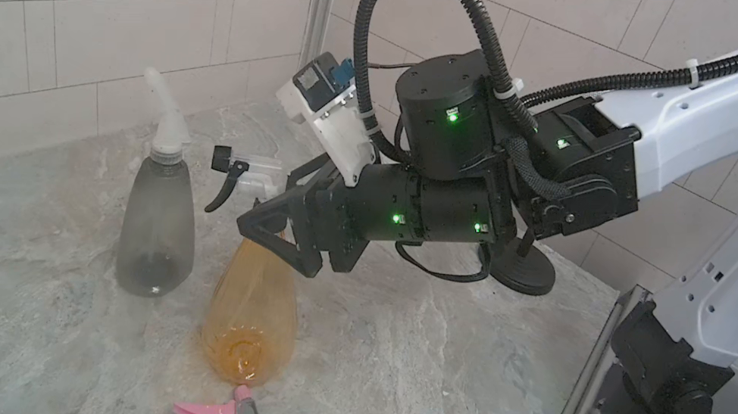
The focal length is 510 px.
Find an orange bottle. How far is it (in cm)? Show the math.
Pixel: (250, 326)
Endpoints: (210, 301), (296, 329)
Size in pixels = √((296 − 210)² + (329 − 301)²) = 90 px
Physical size ≈ 8.6 cm
Distance from the camera = focal length × physical size ÷ size in pixels = 510 × 8.6 ÷ 90 = 48.7 cm
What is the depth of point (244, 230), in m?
0.411
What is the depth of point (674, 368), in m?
0.457
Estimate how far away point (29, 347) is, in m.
0.454
